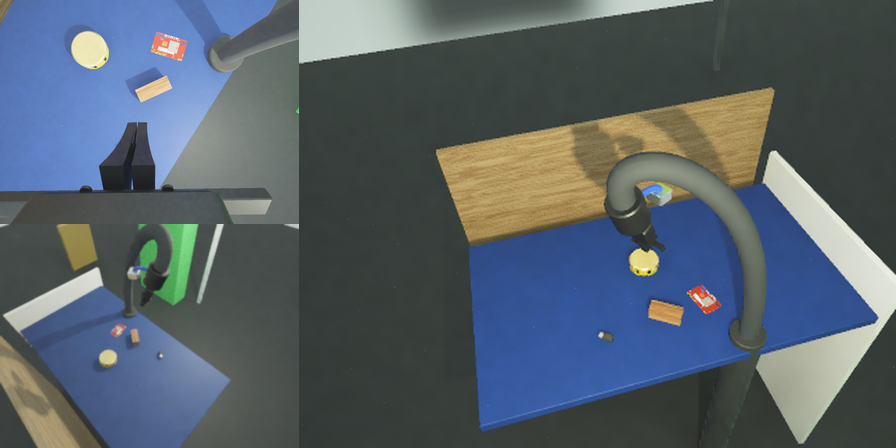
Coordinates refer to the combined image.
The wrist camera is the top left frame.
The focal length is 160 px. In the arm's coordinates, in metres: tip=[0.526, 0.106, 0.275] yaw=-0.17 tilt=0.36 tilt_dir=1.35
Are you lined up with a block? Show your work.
Block: pixel (154, 89)
Going straight down, the gripper lands at: (143, 110)
Error right in the picture ≈ 0.026 m
Error up in the picture ≈ 0.055 m
Picture right, in the arm's axes = (cos(yaw), sin(yaw)) = (cos(-0.17), sin(-0.17)) = (0.986, -0.169)
Picture up, in the arm's axes = (-sin(yaw), cos(yaw)) = (0.169, 0.986)
Move = error right * picture right + error up * picture up = 0.026 * (0.986, -0.169) + 0.055 * (0.169, 0.986) = (0.035, 0.050) m
Target = tip + move = (0.526, 0.106) + (0.035, 0.050) = (0.561, 0.156) m
Length of the move = sqrt(0.035^2 + 0.050^2) = 0.061 m
Lined up (within 0.02 m)? 0.061 >= 0.02, so no
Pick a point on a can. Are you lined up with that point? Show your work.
Can: pixel (90, 49)
Going straight down, the gripper lands at: (143, 110)
Error right in the picture ≈ -0.125 m
Error up in the picture ≈ 0.149 m
Picture right, in the arm's axes = (cos(yaw), sin(yaw)) = (cos(-0.17), sin(-0.17)) = (0.986, -0.169)
Picture up, in the arm's axes = (-sin(yaw), cos(yaw)) = (0.169, 0.986)
Move = error right * picture right + error up * picture up = -0.125 * (0.986, -0.169) + 0.149 * (0.169, 0.986) = (-0.098, 0.168) m
Target = tip + move = (0.526, 0.106) + (-0.098, 0.168) = (0.428, 0.274) m
Length of the move = sqrt((-0.098)^2 + 0.168^2) = 0.194 m
Lined up (within 0.02 m)? 0.194 >= 0.02, so no
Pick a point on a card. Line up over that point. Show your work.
Card: pixel (169, 46)
Going straight down, the gripper lands at: (143, 110)
Error right in the picture ≈ 0.069 m
Error up in the picture ≈ 0.168 m
Picture right, in the arm's axes = (cos(yaw), sin(yaw)) = (cos(-0.17), sin(-0.17)) = (0.986, -0.169)
Picture up, in the arm's axes = (-sin(yaw), cos(yaw)) = (0.169, 0.986)
Move = error right * picture right + error up * picture up = 0.069 * (0.986, -0.169) + 0.168 * (0.169, 0.986) = (0.096, 0.154) m
Target = tip + move = (0.526, 0.106) + (0.096, 0.154) = (0.622, 0.260) m
Length of the move = sqrt(0.096^2 + 0.154^2) = 0.181 m
Lined up before moving (within 0.02 m)? 0.181 >= 0.02, so no
